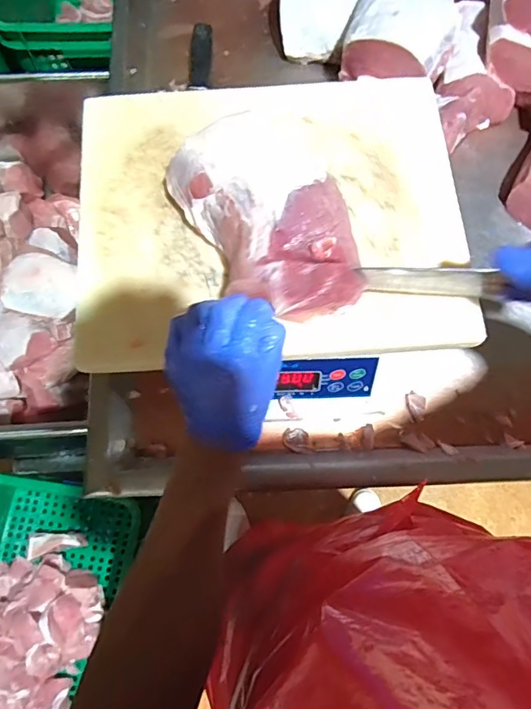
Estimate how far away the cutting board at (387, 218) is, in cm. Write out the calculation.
Opposite edges: (78, 236), (466, 236)
Actual size ≈ 38.3 cm
Apparent size = 466 - 78 = 388 px
Focal length ≈ 490 px
Depth = focal length × actual size / apparent size = 490 × 38.3 / 388 = 48.4 cm
